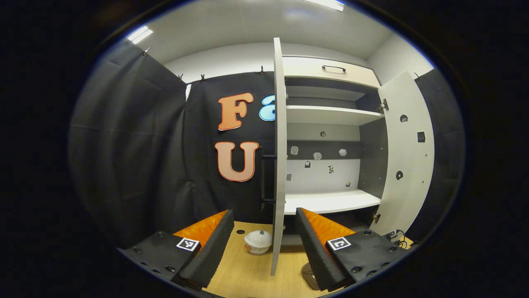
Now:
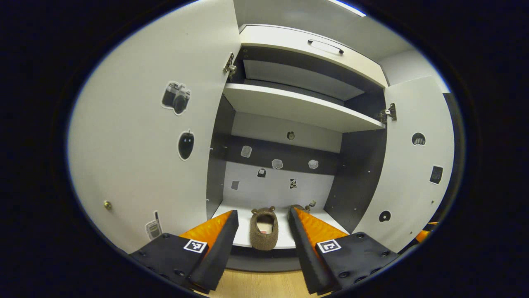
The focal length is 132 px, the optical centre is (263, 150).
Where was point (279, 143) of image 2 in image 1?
[316, 141]
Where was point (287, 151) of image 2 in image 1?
[323, 146]
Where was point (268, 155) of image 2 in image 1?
[310, 151]
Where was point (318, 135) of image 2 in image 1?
[342, 131]
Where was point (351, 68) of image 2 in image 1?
[353, 81]
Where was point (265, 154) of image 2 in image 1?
[308, 150]
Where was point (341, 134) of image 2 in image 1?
[358, 127]
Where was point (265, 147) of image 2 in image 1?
[307, 145]
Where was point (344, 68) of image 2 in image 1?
[348, 83]
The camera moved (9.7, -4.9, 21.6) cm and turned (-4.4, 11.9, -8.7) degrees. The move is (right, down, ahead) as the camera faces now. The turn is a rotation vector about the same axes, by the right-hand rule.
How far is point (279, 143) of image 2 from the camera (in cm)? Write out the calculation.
In image 1: (316, 141)
Lens distortion: small
Without the rotation = (316, 141) rotated by (4.4, -11.9, 8.7) degrees = (288, 137)
Parallax in x = 288 - 279 = 9 px, too small to triangulate
Estimated depth ≈ 54.7 cm
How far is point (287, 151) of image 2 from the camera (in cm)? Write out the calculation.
In image 1: (323, 146)
Lens distortion: small
Without the rotation = (323, 146) rotated by (4.4, -11.9, 8.7) degrees = (293, 143)
Parallax in y = 143 - 151 = -8 px, too small to triangulate
Estimated depth ≈ 55.1 cm
